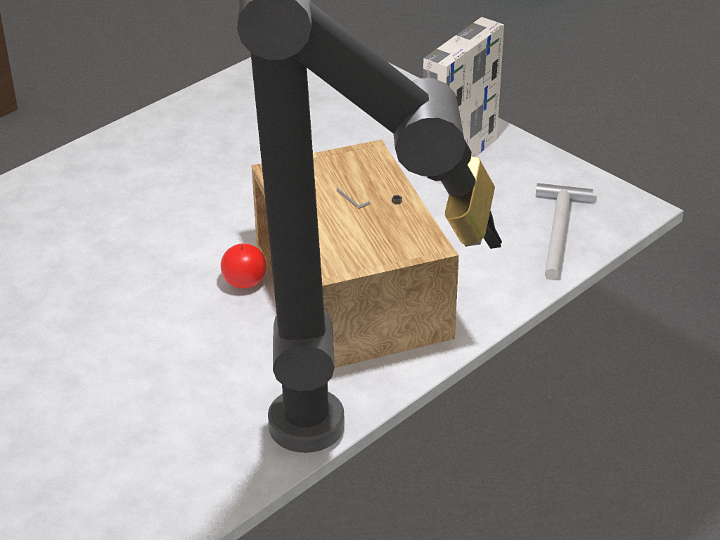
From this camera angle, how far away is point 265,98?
186.5 centimetres

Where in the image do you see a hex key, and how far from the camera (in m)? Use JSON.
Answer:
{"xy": [352, 201], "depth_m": 2.455}

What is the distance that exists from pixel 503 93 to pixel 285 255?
2709 mm

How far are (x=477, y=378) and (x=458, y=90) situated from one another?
1.030 meters

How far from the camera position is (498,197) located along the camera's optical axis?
278.8 centimetres

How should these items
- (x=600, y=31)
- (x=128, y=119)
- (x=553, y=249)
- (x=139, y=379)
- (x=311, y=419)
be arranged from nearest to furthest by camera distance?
(x=311, y=419), (x=139, y=379), (x=553, y=249), (x=128, y=119), (x=600, y=31)

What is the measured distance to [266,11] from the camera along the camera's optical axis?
1.762 metres

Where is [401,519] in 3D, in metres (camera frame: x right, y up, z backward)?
(0.094, -0.565, -3.177)

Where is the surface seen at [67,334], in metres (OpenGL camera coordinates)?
(-0.513, -0.113, -2.471)

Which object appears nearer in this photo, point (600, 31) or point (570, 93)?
point (570, 93)

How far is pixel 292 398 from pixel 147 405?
0.276 meters

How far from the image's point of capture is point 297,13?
176.5 cm

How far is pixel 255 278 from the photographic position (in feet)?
8.313

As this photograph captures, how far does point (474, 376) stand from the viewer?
3.548 metres

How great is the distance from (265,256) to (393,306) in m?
0.356

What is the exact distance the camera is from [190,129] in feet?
9.802

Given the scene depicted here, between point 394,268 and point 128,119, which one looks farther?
point 128,119

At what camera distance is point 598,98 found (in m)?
4.585
